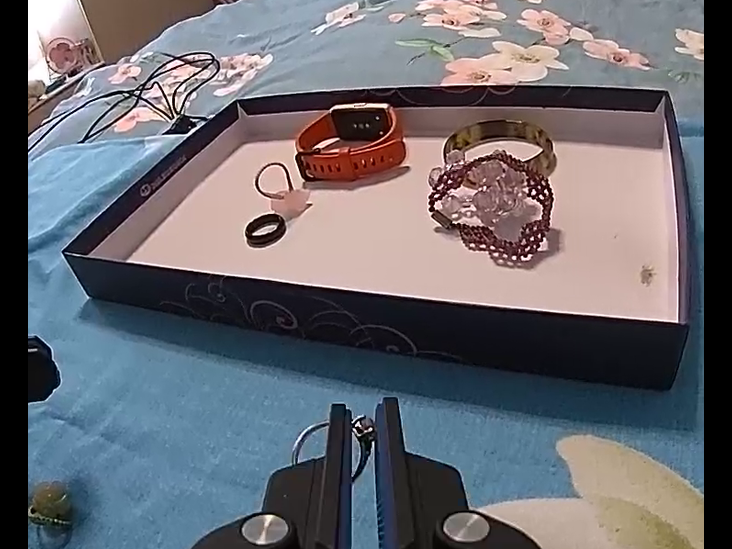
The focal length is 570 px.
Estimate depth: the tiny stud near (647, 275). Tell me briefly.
That's 0.214 m.
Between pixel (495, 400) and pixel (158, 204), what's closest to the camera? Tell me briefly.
The nearer one is pixel (495, 400).
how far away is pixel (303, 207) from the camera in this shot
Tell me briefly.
About 0.310 m.
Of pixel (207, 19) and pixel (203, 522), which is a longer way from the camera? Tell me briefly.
I think pixel (207, 19).
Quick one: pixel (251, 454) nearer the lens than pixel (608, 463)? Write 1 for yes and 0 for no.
0
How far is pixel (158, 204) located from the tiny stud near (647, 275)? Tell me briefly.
Looks like 0.282 m.
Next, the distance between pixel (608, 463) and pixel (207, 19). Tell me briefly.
Just about 1.349 m.
